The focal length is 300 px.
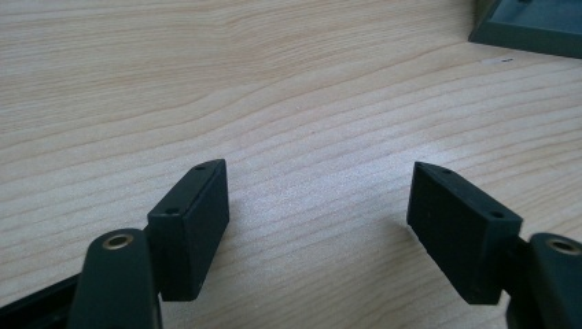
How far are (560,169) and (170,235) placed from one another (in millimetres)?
153

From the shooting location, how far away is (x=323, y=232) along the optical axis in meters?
0.109

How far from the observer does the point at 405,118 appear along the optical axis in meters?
0.136

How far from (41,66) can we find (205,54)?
0.077m

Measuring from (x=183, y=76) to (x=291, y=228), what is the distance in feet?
0.297

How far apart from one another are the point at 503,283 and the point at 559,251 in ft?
0.040

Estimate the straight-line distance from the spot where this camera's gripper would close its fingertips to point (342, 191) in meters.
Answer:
0.011

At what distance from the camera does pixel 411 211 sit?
10.4 cm

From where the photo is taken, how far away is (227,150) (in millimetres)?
124

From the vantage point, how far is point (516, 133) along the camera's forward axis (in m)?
0.134

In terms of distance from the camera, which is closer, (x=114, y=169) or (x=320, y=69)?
(x=114, y=169)

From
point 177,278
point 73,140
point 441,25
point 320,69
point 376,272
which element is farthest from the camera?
point 441,25

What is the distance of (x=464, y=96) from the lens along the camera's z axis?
144 mm

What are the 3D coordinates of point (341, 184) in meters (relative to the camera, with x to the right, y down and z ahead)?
(0.020, 0.008, 0.118)

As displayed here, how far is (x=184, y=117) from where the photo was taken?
0.131 meters

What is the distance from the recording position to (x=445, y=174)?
81 millimetres

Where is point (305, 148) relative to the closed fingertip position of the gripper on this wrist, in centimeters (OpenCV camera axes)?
(-0.4, -1.4, 1.2)

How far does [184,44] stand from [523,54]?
7.17 inches

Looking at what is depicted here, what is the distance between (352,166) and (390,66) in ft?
0.211

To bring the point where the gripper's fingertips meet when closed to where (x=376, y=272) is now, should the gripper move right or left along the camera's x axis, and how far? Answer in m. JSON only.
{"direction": "right", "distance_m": 0.020}

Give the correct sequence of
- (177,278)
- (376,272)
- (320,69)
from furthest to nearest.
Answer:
1. (320,69)
2. (376,272)
3. (177,278)

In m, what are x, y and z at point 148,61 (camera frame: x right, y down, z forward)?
(-0.071, -0.052, 0.147)

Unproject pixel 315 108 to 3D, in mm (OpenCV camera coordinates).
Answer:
(11, -26, 136)

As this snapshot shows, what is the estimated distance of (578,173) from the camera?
12.4 cm

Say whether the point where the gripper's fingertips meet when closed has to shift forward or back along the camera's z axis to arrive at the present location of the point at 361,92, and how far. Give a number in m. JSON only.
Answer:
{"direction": "forward", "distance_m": 0.029}

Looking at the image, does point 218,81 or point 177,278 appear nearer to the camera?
point 177,278

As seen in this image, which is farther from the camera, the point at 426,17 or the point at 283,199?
the point at 426,17
